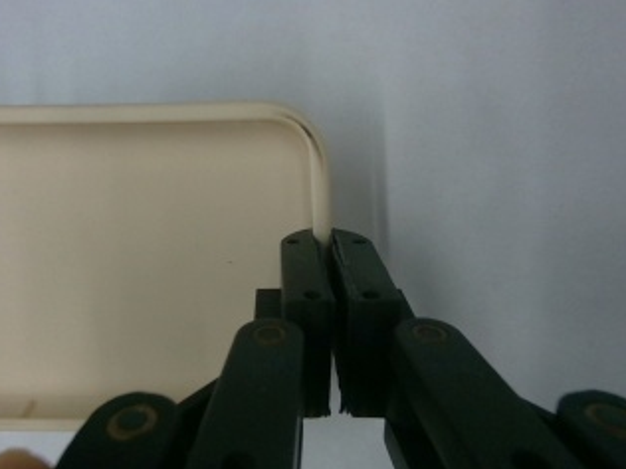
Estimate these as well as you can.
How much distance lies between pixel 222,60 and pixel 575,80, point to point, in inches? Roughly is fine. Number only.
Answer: 4
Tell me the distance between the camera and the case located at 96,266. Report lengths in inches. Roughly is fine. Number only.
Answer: 6
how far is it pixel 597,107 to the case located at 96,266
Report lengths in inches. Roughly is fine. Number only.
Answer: 6
